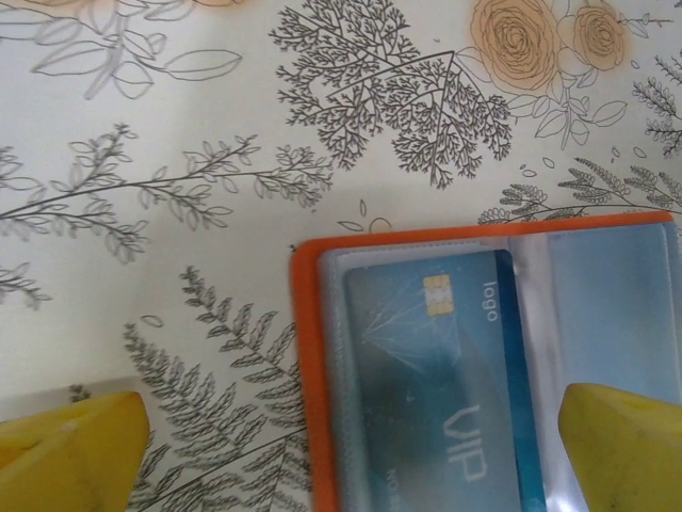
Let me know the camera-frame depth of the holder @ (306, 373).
about 11.5 centimeters
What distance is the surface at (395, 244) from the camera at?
about 12.4 centimeters
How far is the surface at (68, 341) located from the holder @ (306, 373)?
about 5.9 centimeters
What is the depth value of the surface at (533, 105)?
about 15.0 centimeters
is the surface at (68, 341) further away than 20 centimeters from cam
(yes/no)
no
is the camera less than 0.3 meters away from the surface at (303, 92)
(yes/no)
yes
